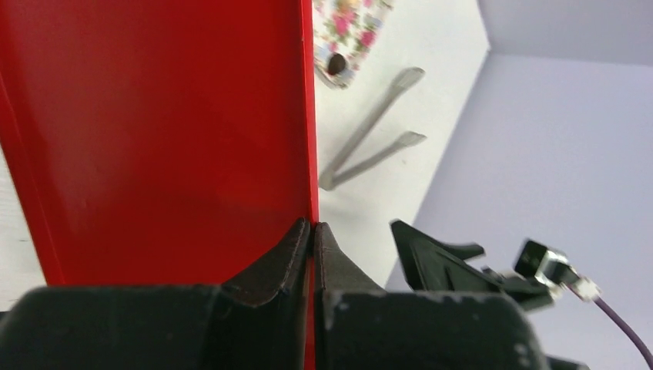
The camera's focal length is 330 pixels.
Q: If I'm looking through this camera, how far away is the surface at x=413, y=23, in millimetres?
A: It's roughly 568 millimetres from the lens.
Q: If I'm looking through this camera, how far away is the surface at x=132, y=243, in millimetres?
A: It's roughly 161 millimetres from the lens.
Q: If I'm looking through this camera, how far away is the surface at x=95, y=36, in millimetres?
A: It's roughly 139 millimetres from the lens.
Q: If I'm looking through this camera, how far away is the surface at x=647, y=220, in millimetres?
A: It's roughly 631 millimetres from the lens.
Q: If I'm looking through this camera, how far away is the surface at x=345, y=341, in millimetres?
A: It's roughly 30 millimetres from the lens.
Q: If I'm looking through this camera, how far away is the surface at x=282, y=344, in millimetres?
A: It's roughly 66 millimetres from the lens.
